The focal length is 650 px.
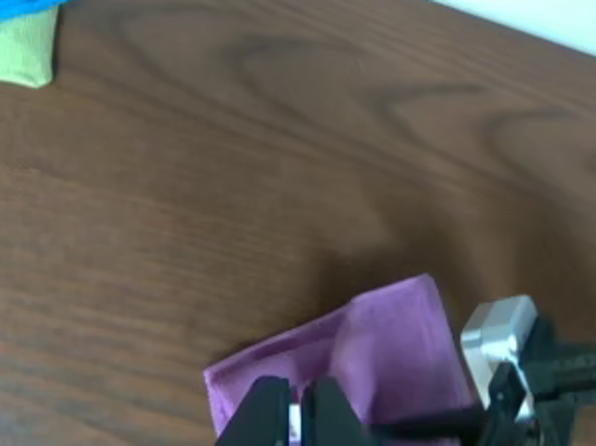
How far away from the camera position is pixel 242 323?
1.300 ft

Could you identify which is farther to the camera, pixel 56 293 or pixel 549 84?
pixel 549 84

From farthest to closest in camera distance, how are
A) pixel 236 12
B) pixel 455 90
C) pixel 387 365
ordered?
pixel 455 90 > pixel 236 12 > pixel 387 365

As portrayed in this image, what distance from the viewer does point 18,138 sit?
1.233 feet

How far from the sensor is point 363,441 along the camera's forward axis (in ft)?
0.24

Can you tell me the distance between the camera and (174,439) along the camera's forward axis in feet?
1.21

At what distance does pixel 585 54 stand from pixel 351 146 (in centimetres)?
25.4

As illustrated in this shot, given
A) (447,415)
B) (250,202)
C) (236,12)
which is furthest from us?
(236,12)

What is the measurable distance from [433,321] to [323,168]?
0.12 meters

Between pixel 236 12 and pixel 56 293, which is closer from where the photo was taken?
pixel 56 293

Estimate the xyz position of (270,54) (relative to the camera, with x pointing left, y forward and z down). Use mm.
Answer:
(20, 448, -118)

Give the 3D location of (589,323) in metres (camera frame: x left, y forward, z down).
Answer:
(-0.215, 0.485, 0.074)

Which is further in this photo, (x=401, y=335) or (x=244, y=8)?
(x=244, y=8)

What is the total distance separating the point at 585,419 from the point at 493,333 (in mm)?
256

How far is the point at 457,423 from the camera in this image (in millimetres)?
321

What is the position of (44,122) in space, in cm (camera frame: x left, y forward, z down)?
(15.2, 38.3, -6.0)

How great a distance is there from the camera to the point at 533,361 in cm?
25.6

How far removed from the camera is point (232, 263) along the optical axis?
403mm

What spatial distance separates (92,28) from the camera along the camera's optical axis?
0.41 metres

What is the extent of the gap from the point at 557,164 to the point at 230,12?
28.1 centimetres

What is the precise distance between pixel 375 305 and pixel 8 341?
20.5cm

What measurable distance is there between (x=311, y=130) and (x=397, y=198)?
0.08 metres

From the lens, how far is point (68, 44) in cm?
39.9
